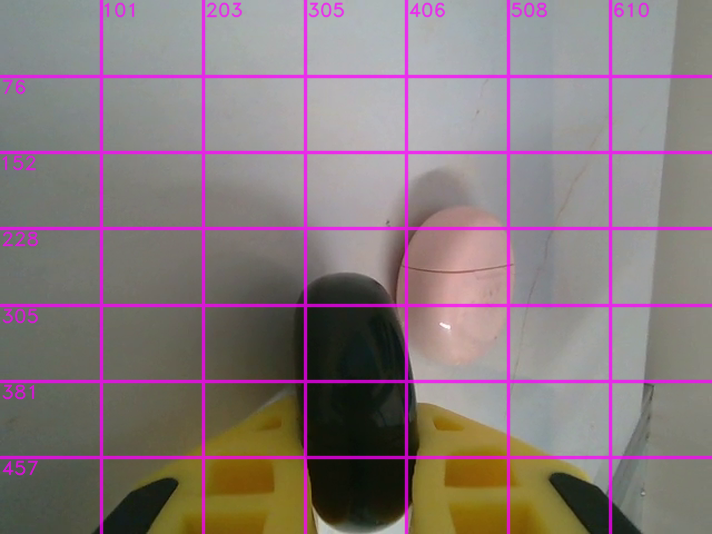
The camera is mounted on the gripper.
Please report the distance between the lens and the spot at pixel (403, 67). Somewhere near 12.1 centimetres.
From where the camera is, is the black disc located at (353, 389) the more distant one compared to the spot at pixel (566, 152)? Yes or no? No.
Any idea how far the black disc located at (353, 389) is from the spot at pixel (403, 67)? 9.3 centimetres or so.
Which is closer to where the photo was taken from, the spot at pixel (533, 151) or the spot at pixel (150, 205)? The spot at pixel (150, 205) is in front.
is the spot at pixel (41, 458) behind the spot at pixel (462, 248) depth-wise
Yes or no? No.
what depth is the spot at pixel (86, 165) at Maybe 6.9 centimetres.
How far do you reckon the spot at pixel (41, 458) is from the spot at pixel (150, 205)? My estimate is 4.5 centimetres.
